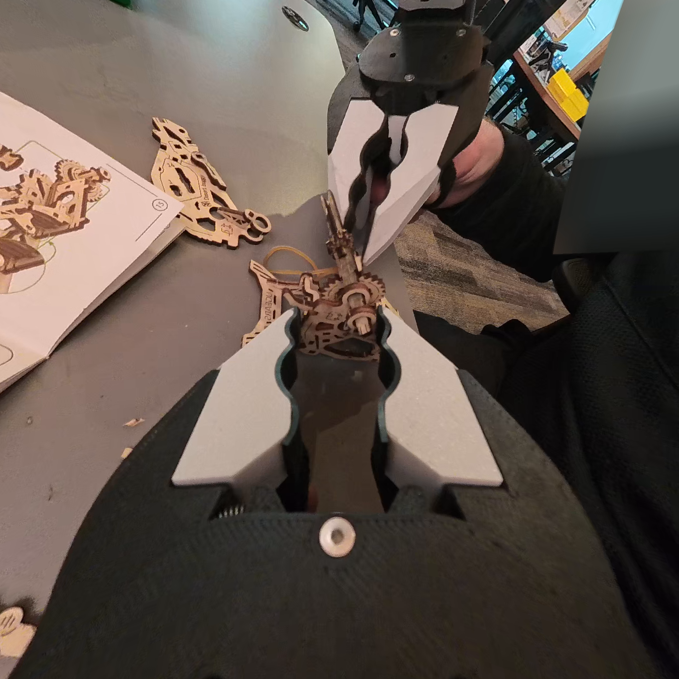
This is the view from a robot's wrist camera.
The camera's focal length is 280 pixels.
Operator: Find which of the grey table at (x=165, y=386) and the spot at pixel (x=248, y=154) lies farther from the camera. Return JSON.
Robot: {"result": "spot at pixel (x=248, y=154)"}
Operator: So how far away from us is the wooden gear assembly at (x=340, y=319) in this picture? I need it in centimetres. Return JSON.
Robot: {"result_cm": 13.6}
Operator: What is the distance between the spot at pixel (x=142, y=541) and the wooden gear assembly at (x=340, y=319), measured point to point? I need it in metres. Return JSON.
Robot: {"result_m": 0.102}
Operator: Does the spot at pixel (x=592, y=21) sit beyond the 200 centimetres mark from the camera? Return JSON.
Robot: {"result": true}
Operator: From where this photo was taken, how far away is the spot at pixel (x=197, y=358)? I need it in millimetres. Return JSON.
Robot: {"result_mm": 139}
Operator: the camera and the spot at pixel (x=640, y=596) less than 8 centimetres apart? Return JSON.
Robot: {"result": false}
